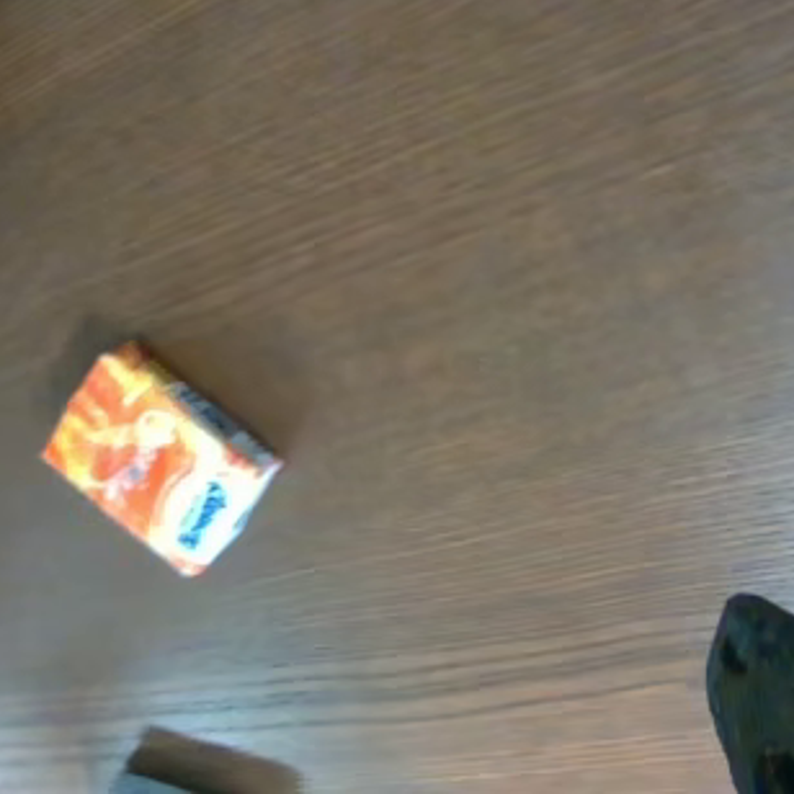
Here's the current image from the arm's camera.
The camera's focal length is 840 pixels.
1. In the real world, how wide is the orange-and-white box in inches?
3
2. The orange-and-white box is how far from the camera in inches?
12
